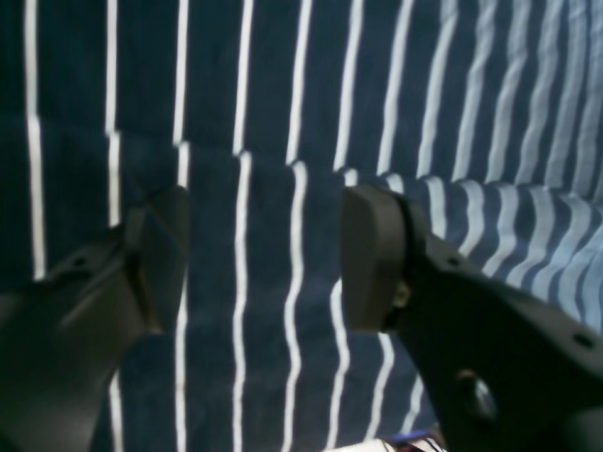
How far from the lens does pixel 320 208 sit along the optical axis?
6.66 inches

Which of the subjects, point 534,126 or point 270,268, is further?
point 534,126

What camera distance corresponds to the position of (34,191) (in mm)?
124

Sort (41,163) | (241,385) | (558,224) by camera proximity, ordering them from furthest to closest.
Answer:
1. (558,224)
2. (241,385)
3. (41,163)

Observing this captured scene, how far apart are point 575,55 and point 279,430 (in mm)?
288

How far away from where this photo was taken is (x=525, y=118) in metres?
0.222

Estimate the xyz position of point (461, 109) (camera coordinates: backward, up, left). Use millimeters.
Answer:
(-200, 65, -89)

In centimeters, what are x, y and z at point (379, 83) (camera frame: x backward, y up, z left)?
(-17.4, 7.1, -3.8)

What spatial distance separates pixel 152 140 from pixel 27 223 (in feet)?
0.191

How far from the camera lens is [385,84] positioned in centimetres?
17.6

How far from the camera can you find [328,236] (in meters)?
0.173

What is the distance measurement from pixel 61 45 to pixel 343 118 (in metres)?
0.121

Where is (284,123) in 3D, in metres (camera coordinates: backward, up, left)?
(-0.158, 0.047, 0.008)

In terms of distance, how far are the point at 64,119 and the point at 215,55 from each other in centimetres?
6.5

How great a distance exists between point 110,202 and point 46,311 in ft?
0.286

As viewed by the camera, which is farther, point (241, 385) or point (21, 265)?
point (241, 385)

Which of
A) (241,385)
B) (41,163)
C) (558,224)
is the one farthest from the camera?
(558,224)

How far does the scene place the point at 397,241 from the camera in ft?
0.275

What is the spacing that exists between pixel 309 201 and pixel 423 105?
0.084m

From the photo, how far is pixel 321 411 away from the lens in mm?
198

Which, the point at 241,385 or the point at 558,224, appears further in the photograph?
the point at 558,224

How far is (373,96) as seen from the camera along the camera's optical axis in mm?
175

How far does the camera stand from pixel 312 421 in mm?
197
